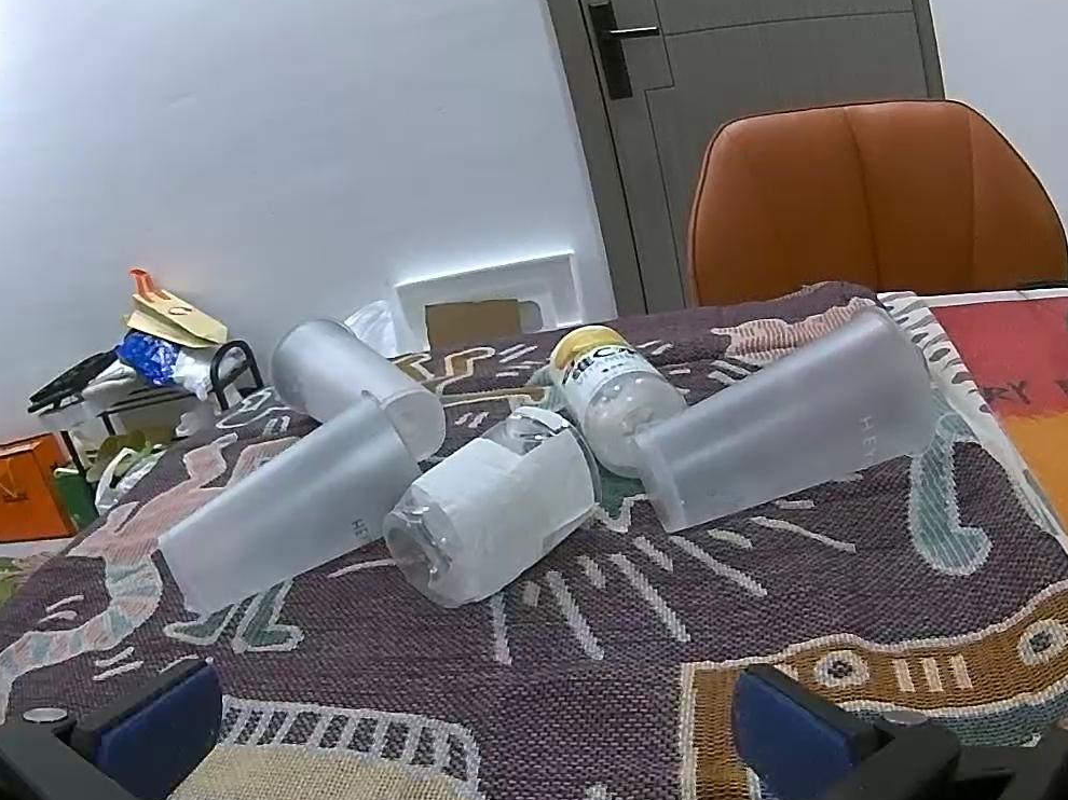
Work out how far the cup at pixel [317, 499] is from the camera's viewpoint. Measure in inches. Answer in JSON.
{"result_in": 18.1}

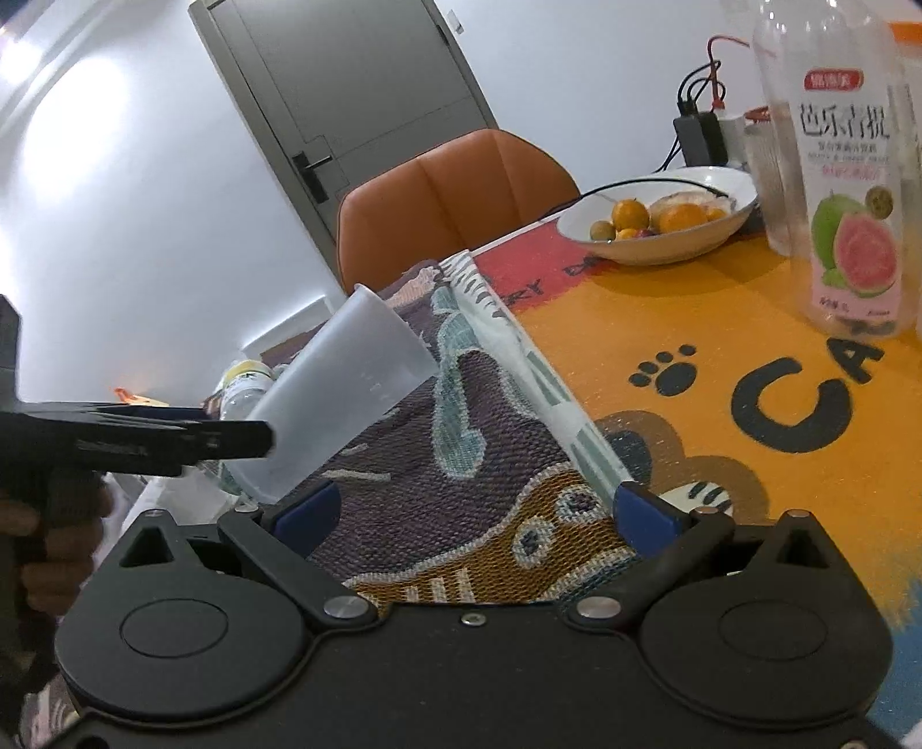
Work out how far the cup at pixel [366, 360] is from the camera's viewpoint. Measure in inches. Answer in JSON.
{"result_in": 11.0}

